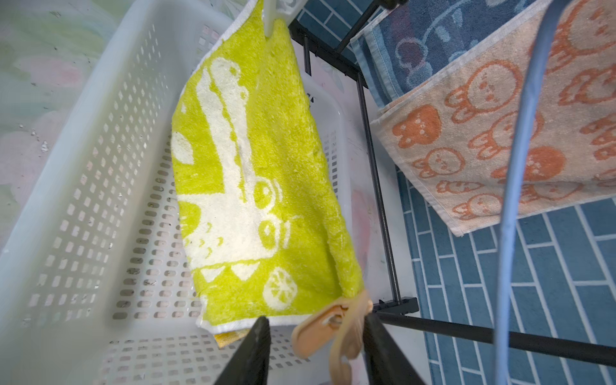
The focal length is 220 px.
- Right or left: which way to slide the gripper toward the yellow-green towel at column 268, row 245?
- It's left for the yellow-green towel at column 268, row 245.
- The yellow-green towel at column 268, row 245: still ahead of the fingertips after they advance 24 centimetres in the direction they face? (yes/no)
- no
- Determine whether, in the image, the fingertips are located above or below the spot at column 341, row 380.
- In the image, the fingertips are above the spot at column 341, row 380.
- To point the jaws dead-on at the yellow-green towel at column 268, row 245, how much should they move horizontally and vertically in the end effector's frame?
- Go 4.2 centimetres to the left and 4.1 centimetres down.
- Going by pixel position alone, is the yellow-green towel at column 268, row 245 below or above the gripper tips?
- The yellow-green towel at column 268, row 245 appears above the gripper tips in the image.
